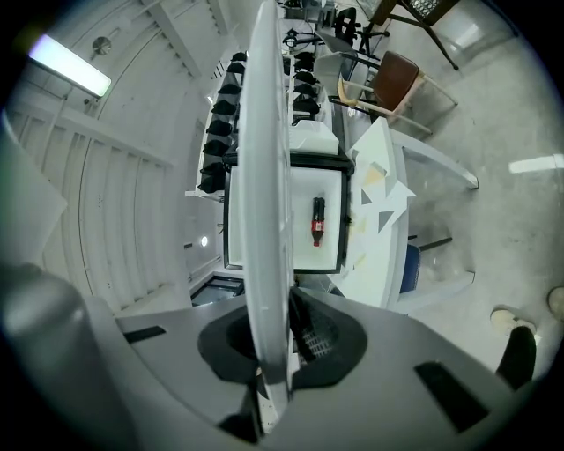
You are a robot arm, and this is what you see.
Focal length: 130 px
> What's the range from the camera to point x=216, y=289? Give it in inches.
about 164.6 in
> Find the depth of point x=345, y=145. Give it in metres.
about 1.672 m
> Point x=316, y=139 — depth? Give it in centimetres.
about 40.2 cm
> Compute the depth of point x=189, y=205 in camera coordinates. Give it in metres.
about 3.780 m
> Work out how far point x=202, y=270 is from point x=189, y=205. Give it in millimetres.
about 2358 mm
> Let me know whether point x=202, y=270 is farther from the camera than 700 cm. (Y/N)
N
